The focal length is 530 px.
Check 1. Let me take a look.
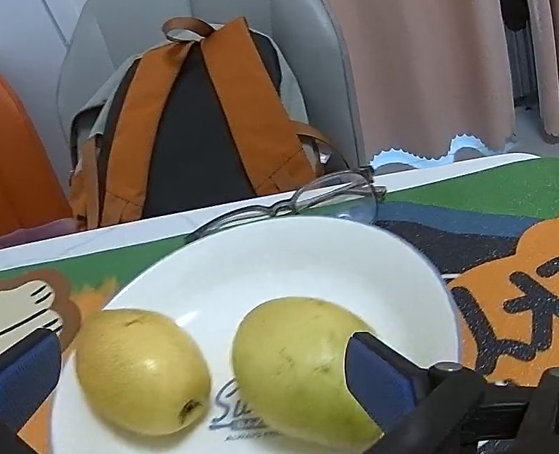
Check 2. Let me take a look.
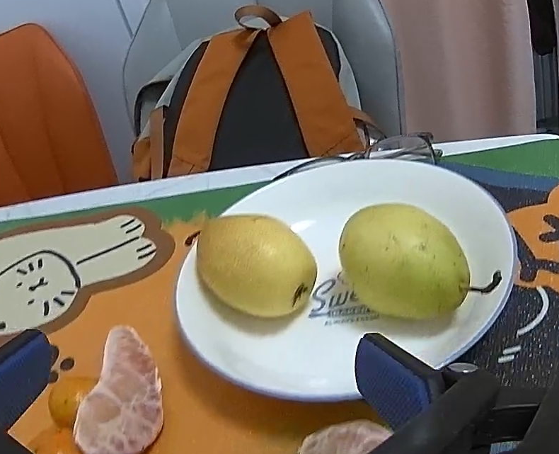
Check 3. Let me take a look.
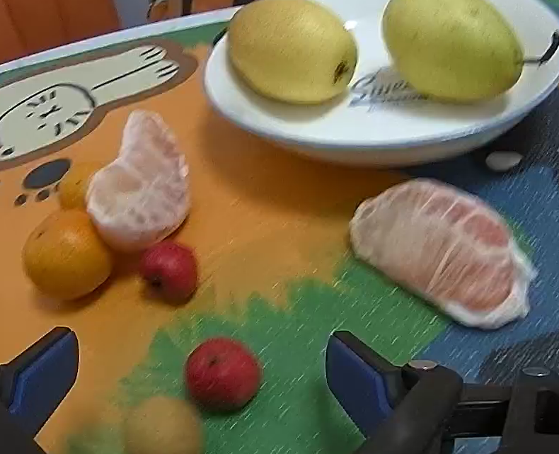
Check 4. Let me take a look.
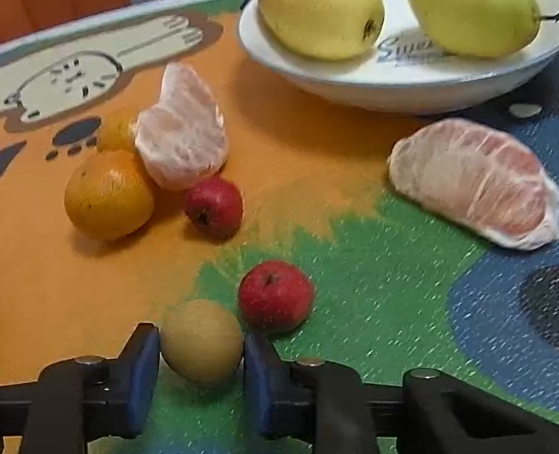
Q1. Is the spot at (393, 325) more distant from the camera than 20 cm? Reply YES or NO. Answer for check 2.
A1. YES

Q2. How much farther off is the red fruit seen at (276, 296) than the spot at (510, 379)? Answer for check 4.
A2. 2.4 cm

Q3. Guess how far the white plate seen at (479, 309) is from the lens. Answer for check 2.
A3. 26.2 cm

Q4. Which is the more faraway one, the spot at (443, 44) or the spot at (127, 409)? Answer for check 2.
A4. the spot at (443, 44)

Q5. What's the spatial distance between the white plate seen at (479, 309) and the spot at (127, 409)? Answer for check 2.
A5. 19.5 cm

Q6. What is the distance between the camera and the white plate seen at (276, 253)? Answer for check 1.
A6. 31.5 cm

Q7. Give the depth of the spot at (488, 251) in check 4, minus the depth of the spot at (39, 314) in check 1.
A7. -19.2 cm

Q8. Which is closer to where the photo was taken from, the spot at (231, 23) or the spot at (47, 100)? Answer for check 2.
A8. the spot at (231, 23)

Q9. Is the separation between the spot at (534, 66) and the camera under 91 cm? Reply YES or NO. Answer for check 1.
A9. NO

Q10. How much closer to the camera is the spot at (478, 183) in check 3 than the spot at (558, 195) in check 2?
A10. 12.6 cm

